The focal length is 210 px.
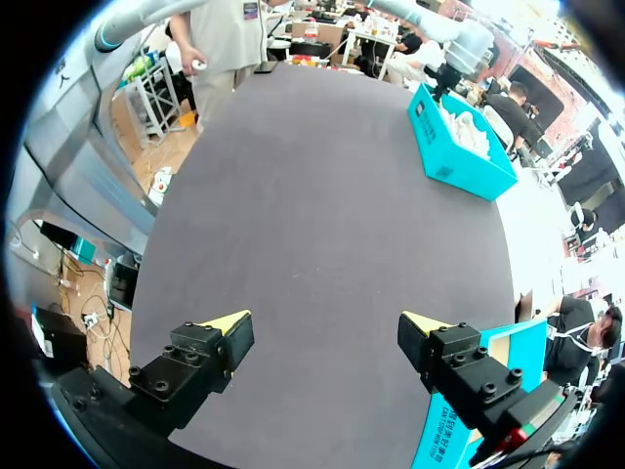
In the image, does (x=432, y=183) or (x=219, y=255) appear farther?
(x=432, y=183)

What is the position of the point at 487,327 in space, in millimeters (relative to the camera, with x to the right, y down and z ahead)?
(409, 223, 368)

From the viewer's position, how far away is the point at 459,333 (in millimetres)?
67

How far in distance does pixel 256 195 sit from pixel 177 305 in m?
0.273

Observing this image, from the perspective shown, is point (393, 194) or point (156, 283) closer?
point (156, 283)

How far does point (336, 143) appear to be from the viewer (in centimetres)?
49.0

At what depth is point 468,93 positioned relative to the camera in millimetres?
2659

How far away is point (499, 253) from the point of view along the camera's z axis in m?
0.457

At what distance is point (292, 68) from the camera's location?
65.2 cm

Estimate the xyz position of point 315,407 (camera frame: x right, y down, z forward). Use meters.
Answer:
(-0.019, 0.293, 0.272)

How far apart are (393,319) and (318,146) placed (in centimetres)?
43.0

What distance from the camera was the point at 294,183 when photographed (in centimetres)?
42.5

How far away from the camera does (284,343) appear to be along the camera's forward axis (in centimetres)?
31.0

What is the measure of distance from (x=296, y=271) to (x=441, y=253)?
32.4 centimetres

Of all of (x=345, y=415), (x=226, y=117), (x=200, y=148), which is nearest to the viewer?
(x=345, y=415)

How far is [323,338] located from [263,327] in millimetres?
105

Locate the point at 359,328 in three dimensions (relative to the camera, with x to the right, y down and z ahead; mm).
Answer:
(58, 156, 337)

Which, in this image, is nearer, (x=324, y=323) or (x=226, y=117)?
(x=324, y=323)

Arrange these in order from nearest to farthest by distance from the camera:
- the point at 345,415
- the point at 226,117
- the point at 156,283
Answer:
the point at 345,415 < the point at 156,283 < the point at 226,117

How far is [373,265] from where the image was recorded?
384mm

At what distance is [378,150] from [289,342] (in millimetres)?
496

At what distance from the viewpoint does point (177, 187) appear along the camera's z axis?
0.380 metres

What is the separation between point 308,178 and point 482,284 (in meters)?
0.509
